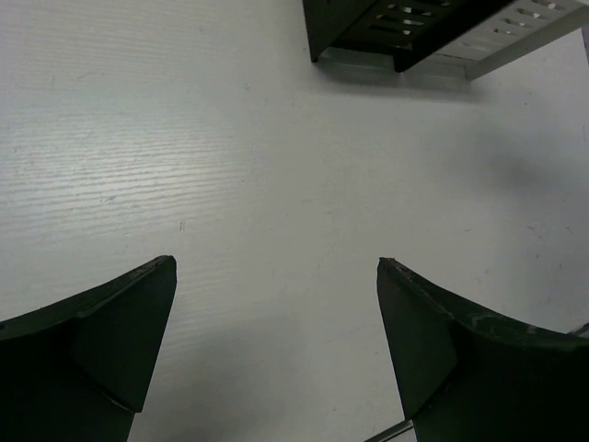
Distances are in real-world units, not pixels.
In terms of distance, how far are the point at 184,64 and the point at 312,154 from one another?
12.1cm

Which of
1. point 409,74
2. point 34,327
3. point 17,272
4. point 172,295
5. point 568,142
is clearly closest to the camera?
point 34,327

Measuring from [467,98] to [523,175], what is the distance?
0.125 metres

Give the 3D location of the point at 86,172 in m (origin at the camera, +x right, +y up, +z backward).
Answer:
(-0.129, 0.033, -0.230)

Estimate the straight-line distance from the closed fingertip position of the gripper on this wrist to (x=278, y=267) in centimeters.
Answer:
13.5

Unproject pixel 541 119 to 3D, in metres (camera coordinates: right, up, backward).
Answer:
(0.338, 0.140, -0.476)

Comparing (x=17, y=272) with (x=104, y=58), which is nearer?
(x=17, y=272)

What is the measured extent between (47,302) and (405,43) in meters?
0.355

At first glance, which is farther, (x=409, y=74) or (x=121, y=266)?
(x=409, y=74)

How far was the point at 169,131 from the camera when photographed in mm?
256

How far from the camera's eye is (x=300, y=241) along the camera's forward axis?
0.967ft

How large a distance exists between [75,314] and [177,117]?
0.665ft

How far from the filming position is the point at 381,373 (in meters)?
0.319

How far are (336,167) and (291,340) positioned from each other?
151 millimetres

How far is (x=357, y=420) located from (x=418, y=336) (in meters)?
0.242

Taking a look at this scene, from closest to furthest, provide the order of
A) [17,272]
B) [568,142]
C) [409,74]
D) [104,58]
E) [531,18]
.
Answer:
[17,272] → [104,58] → [531,18] → [409,74] → [568,142]

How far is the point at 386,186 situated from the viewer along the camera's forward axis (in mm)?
342

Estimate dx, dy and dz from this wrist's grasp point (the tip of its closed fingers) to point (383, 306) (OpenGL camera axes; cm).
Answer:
(4.2, -1.5, 1.0)

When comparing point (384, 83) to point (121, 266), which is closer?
point (121, 266)

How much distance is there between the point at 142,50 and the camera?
253mm

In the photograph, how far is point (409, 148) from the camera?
1.182ft

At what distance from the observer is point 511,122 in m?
0.443

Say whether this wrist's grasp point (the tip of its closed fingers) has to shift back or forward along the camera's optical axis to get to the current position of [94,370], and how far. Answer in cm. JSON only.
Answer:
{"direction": "back", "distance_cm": 6.1}

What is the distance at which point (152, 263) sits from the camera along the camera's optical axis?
0.131 metres

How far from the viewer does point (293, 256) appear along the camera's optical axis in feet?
0.954

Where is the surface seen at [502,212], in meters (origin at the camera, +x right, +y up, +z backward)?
(0.252, 0.014, -0.418)

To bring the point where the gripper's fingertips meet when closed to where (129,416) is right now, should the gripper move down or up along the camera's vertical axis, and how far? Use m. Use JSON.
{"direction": "down", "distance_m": 0.041}
